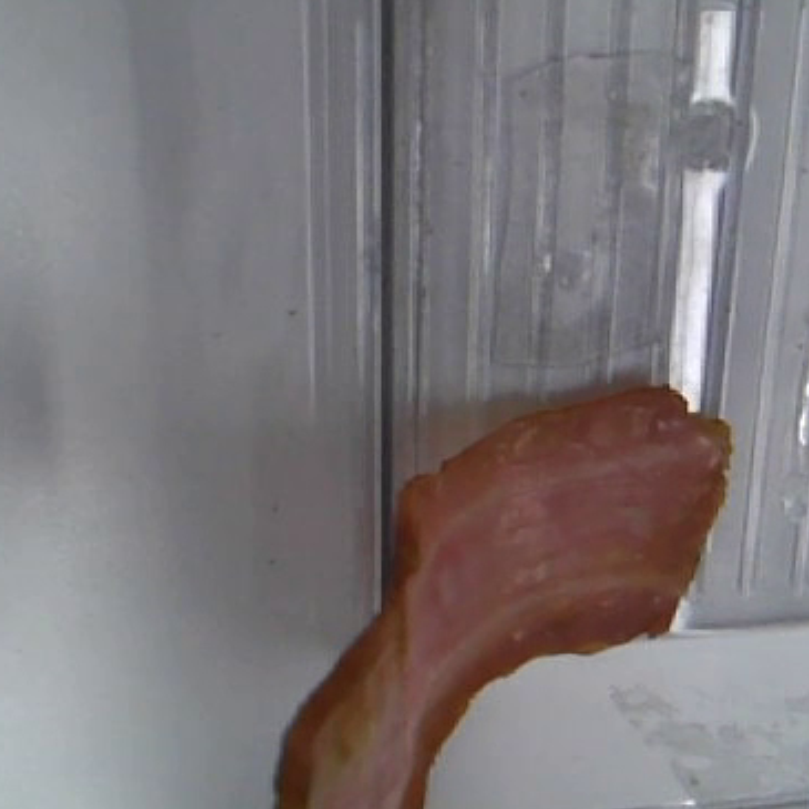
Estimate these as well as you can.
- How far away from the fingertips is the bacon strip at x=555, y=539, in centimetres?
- roughly 8.0 centimetres
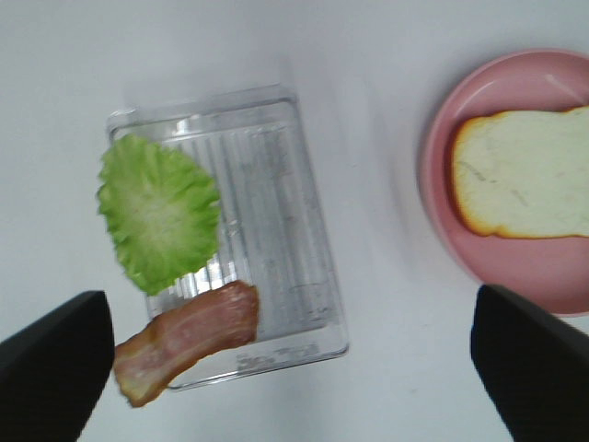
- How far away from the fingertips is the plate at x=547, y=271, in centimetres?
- roughly 32.5 centimetres
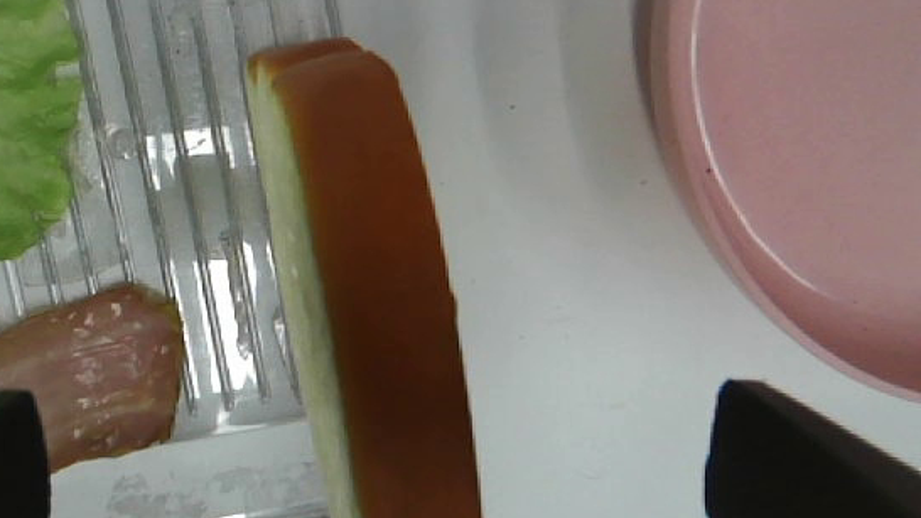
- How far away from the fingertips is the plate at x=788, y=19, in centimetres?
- roughly 19.8 centimetres
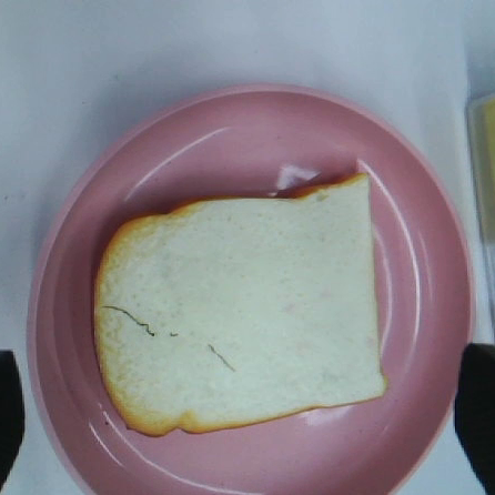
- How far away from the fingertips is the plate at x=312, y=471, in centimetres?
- roughly 17.7 centimetres
